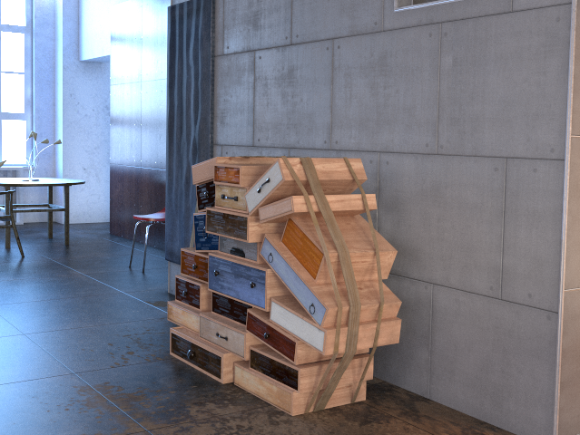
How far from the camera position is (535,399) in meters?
3.69

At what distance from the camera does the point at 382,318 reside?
409 centimetres

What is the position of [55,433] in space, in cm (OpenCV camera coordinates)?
(-107, 100, 389)

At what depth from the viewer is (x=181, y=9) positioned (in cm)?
682

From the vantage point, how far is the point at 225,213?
460 centimetres

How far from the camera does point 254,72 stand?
5.87 meters

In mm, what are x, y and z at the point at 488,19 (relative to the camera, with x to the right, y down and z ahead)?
(974, -976, 3855)

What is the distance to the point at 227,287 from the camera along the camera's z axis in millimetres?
4703

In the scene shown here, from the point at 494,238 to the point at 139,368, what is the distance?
91.2 inches

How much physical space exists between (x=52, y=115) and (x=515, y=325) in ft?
34.4

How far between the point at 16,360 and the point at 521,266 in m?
3.15

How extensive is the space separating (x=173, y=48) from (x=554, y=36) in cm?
413

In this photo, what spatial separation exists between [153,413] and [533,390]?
6.16 ft

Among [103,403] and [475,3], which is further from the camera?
[103,403]

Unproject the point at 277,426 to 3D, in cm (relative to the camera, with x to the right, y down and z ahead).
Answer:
(-6, 101, 395)

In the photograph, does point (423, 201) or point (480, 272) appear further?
point (423, 201)

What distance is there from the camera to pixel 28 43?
12.7m

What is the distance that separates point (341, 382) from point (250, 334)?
0.61 meters

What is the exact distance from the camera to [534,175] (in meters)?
3.64

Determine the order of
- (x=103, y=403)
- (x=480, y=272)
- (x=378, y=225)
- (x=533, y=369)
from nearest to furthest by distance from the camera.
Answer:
1. (x=533, y=369)
2. (x=480, y=272)
3. (x=103, y=403)
4. (x=378, y=225)

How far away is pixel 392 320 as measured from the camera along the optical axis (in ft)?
13.4

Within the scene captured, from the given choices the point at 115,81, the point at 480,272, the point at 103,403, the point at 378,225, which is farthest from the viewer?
the point at 115,81

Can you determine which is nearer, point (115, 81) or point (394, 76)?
point (394, 76)
